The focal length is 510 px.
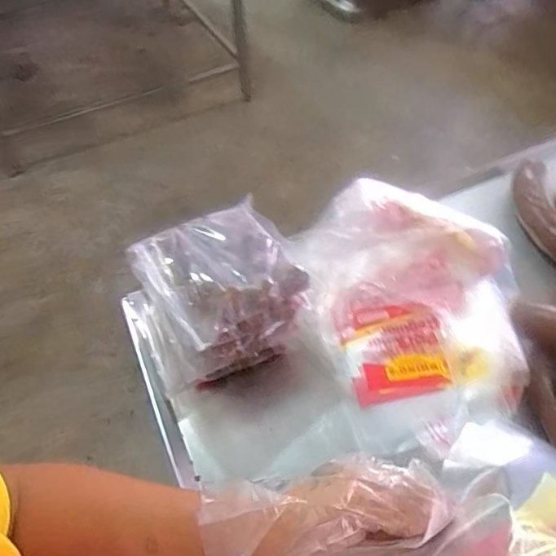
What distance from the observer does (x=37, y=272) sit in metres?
1.84

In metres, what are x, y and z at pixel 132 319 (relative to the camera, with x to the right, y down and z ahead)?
(-0.172, 0.050, 0.601)

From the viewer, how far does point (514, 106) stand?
2217 mm

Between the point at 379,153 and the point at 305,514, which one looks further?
the point at 379,153

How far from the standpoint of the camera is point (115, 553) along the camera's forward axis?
0.32m

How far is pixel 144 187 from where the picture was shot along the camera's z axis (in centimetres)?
209.4

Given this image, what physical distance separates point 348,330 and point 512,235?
298 millimetres

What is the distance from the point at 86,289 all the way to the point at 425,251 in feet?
4.47

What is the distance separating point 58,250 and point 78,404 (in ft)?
2.16

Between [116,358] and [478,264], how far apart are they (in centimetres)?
120.1

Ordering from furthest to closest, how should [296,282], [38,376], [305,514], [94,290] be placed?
[94,290] > [38,376] > [296,282] > [305,514]

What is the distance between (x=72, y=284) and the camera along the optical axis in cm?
182.2

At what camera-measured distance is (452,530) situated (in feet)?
0.94

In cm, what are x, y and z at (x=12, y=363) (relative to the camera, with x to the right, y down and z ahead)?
(-80.0, 25.7, 153.5)

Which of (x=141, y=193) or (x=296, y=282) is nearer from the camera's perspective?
(x=296, y=282)

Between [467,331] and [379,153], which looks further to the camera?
[379,153]

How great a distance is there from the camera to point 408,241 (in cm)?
58.1

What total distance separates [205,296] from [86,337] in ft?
4.06

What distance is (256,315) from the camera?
48.5 cm

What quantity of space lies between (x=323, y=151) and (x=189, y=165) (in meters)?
0.58

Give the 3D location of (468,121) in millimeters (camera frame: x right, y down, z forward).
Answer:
(825, -680, 2207)

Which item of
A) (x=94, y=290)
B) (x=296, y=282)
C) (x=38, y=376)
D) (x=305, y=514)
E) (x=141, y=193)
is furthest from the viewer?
(x=141, y=193)

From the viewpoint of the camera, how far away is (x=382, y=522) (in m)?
0.29
